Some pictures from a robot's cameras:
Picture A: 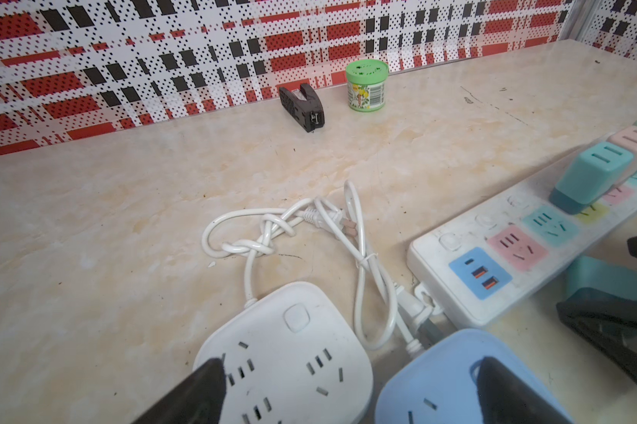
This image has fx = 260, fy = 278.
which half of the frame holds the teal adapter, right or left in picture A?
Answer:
Right.
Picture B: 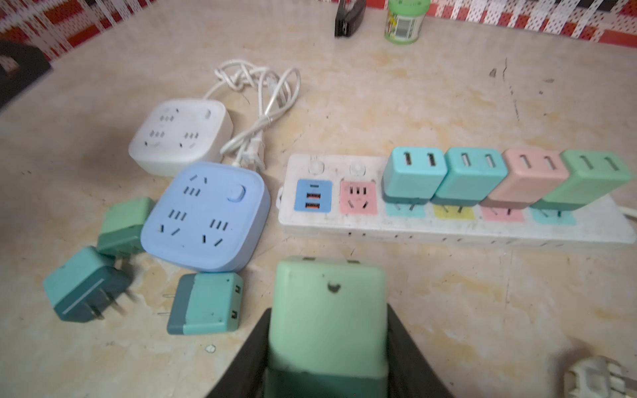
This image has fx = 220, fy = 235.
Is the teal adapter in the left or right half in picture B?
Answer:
Left.
